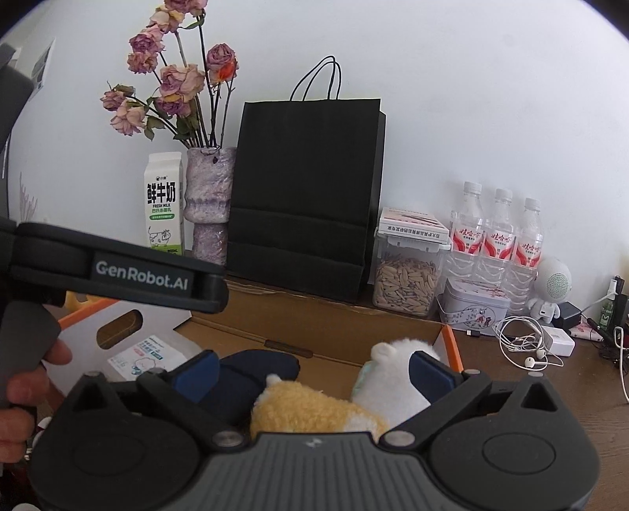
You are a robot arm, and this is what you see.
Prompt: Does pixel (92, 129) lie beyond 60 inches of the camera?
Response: No

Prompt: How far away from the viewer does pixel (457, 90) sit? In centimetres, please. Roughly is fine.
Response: 41 centimetres

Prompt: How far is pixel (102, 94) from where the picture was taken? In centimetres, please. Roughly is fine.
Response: 67 centimetres

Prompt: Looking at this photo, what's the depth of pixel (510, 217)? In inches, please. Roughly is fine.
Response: 17 inches

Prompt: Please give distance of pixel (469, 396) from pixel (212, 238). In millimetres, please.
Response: 552 millimetres

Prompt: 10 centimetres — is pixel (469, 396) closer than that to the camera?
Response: Yes

